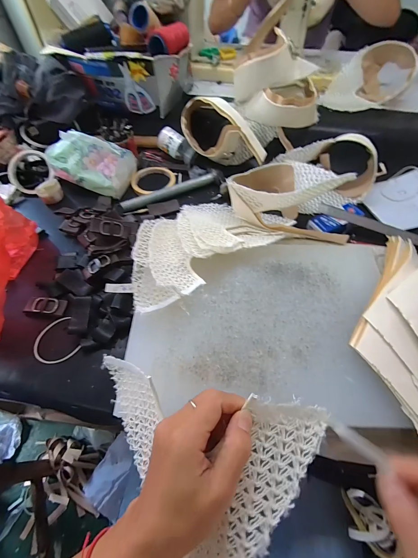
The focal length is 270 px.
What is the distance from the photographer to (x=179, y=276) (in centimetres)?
37.6

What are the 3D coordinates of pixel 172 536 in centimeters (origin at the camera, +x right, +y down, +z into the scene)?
(-2.3, 16.2, 17.0)

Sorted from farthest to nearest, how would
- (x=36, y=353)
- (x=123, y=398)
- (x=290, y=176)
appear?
(x=290, y=176), (x=36, y=353), (x=123, y=398)

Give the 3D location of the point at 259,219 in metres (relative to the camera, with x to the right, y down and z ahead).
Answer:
(0.090, -0.106, 0.478)

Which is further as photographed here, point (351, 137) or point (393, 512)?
point (351, 137)

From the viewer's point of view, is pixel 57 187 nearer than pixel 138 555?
No

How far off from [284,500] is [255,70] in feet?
2.14

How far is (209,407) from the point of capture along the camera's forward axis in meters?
0.20

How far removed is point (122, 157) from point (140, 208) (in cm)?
10.7

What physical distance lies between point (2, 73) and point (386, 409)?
863 millimetres

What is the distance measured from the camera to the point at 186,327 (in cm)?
35.8

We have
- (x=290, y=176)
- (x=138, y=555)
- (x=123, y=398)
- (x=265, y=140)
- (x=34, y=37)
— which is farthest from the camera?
(x=34, y=37)

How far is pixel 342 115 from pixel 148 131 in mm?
454

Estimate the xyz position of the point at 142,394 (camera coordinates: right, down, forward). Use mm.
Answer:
(-70, 121, 283)

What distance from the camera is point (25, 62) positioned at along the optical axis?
1.929 ft

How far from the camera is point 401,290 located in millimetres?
357

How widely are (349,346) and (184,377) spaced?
211 mm

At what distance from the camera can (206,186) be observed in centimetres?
59.2

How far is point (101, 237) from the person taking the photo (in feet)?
1.50

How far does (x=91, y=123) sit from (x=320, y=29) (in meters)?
0.90

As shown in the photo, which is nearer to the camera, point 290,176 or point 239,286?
point 239,286

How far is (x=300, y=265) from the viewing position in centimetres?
41.7

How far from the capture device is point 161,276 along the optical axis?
36.4 cm
